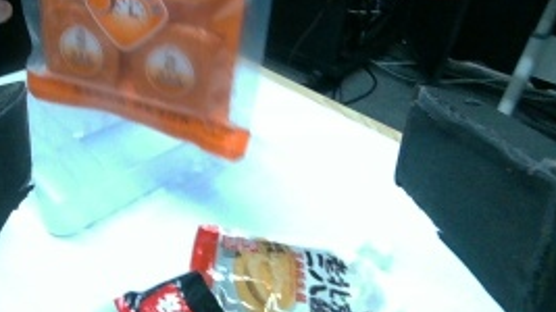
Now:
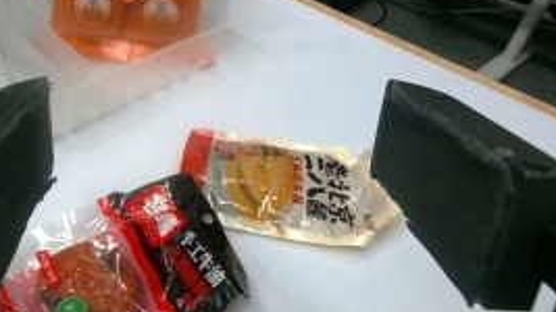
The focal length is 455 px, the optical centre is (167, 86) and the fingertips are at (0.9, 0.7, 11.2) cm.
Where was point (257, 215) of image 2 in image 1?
out of view
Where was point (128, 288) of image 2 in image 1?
out of view
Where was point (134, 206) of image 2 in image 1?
[148, 306]
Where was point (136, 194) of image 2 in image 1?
[150, 294]
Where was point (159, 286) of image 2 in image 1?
out of view
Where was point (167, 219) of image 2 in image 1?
out of view
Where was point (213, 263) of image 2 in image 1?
out of view
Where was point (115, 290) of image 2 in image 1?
out of view
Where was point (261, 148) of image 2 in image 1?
[264, 245]
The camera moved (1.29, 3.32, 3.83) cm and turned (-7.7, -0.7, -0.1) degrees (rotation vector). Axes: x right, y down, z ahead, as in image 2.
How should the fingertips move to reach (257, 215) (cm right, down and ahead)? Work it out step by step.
In image 1: out of view, so can't triangulate
Estimated depth ≈ 31.6 cm
Right of the camera = (x - centre x) * depth / focal length = (257 - 167) * 31.6 / 455 = 6.3 cm
Down from the camera = (y - centre y) * depth / focal length = (215 - 86) * 31.6 / 455 = 9.0 cm
From the fingertips = (right, down, depth) - fingertips = (6.3, 9.0, 31.6) - (0.9, 0.7, 11.2) = (5.4, 8.3, 20.4) cm
Would closing now pinch that exact spot? no
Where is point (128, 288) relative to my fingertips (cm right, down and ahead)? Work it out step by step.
In image 1: out of view, so can't triangulate
Estimated depth ≈ 26.5 cm
Right of the camera = (x - centre x) * depth / focal length = (128 - 167) * 26.5 / 455 = -2.3 cm
Down from the camera = (y - centre y) * depth / focal length = (288 - 86) * 26.5 / 455 = 11.8 cm
From the fingertips = (right, down, depth) - fingertips = (-2.3, 11.8, 26.5) - (0.9, 0.7, 11.2) = (-3.2, 11.1, 15.3) cm
Would closing now pinch that exact spot? no
